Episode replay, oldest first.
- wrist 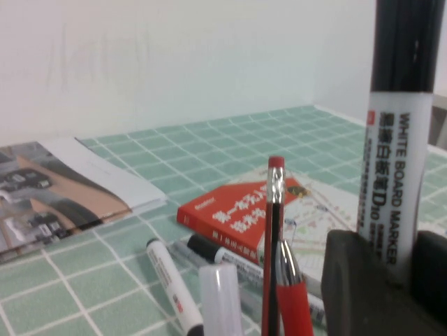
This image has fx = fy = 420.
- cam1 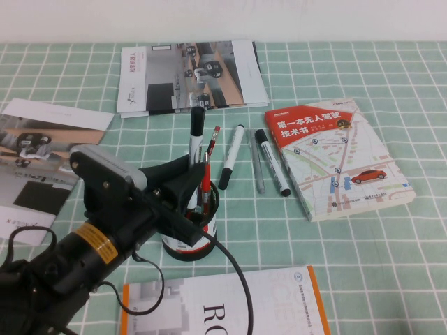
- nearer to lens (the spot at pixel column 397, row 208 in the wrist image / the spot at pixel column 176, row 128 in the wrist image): the spot at pixel column 397, row 208 in the wrist image
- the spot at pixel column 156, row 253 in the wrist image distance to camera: 13.8 in
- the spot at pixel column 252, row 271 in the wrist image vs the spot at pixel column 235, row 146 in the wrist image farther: the spot at pixel column 235, row 146 in the wrist image
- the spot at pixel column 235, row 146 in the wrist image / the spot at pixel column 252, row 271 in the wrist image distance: 11.5 in
